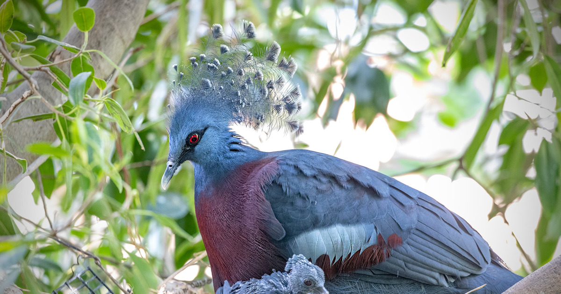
Query: How broad is the thin twig located at (x=427, y=167)?
Result: Probably around 0.007 m.
Query: depth from camera for the thin twig located at (x=427, y=167)
Result: Around 1.010 m.
